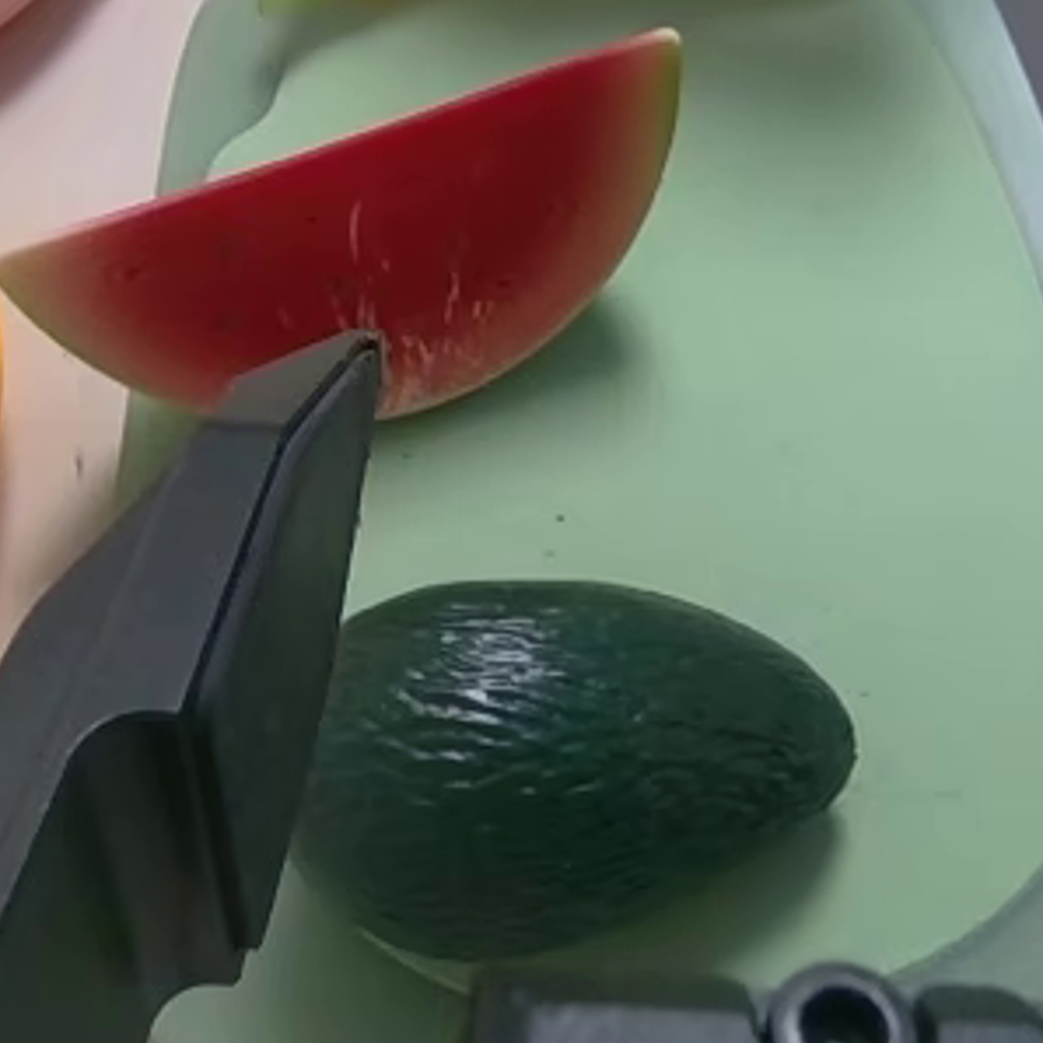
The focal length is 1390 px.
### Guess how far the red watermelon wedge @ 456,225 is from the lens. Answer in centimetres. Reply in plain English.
From the lens, the red watermelon wedge @ 456,225 is about 24.9 centimetres away.

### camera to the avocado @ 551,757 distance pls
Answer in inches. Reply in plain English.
In camera coordinates, the avocado @ 551,757 has a depth of 7.2 inches.

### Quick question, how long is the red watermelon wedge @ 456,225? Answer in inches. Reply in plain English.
Lengthwise, the red watermelon wedge @ 456,225 comes in at around 4.2 inches.

